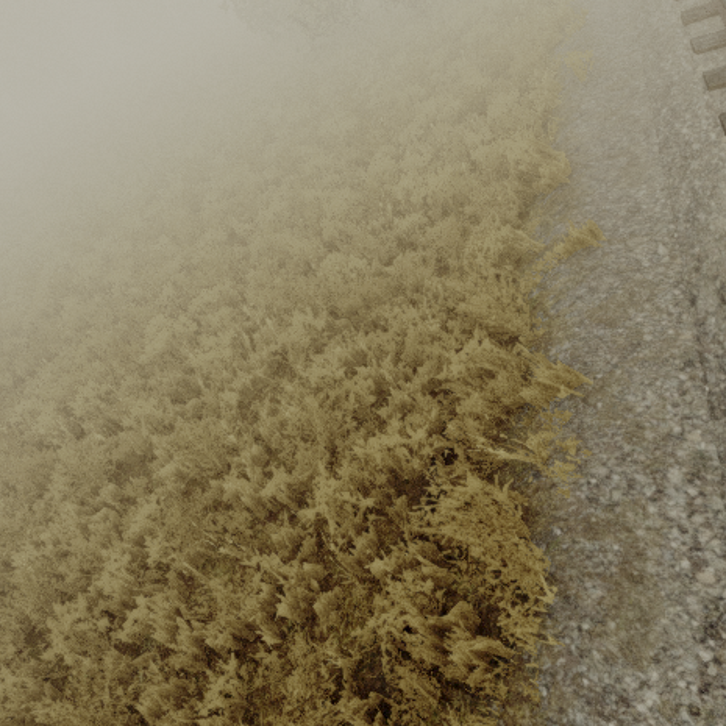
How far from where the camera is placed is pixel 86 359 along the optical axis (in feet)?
25.7

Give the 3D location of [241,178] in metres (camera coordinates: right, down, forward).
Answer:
(-2.87, -4.25, 11.65)

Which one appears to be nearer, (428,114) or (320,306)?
(320,306)

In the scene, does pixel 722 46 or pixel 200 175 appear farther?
pixel 200 175

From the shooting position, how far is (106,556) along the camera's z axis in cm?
483

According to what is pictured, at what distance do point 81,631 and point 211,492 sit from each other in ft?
5.78

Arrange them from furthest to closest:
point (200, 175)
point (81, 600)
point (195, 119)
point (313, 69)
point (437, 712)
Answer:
1. point (195, 119)
2. point (313, 69)
3. point (200, 175)
4. point (81, 600)
5. point (437, 712)

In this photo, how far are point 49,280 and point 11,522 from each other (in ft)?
26.0

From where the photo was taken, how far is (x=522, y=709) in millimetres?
2912

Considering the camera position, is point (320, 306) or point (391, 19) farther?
point (391, 19)

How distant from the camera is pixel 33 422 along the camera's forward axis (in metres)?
7.38

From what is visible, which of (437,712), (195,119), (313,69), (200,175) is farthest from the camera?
(195,119)

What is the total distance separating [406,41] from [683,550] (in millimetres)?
15928

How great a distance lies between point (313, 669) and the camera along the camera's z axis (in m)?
3.61

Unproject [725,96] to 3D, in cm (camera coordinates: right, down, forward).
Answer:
(417, -308, 629)

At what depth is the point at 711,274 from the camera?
14.8ft

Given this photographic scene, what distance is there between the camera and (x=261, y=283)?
761cm

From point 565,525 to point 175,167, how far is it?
15.2 metres

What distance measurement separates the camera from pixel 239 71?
21.6 meters
